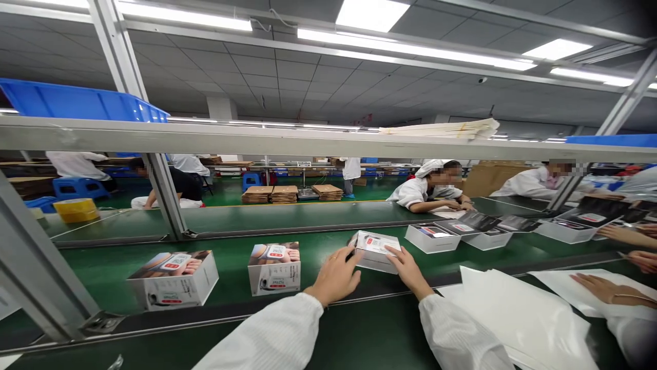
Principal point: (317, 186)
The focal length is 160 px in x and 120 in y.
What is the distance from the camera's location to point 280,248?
0.432 m

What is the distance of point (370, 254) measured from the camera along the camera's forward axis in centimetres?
51.2

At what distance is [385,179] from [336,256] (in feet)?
25.723

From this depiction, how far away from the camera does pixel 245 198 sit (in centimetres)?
295.2

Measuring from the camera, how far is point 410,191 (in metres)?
1.078

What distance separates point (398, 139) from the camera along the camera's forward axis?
0.336m

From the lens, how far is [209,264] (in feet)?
1.367

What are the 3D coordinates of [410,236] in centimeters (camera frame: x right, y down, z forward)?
(38.7, 27.8, 67.4)

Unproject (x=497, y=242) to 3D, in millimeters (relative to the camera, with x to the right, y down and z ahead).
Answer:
(728, 304, 653)

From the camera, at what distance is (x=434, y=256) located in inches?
25.09

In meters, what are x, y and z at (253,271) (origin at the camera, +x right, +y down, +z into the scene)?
(-0.150, 0.265, 0.378)

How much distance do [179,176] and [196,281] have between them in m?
1.897

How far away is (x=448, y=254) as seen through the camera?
641mm

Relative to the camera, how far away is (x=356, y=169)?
10.615 ft
